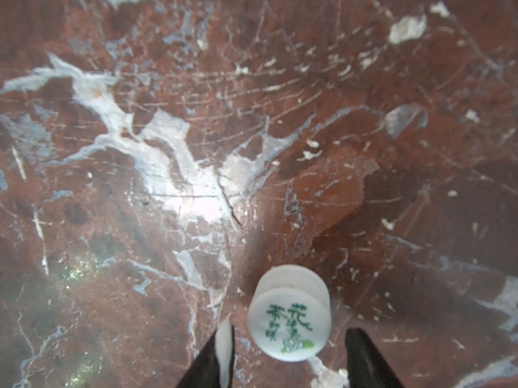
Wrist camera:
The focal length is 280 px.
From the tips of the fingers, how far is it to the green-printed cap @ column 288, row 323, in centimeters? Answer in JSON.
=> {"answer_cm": 0.6}
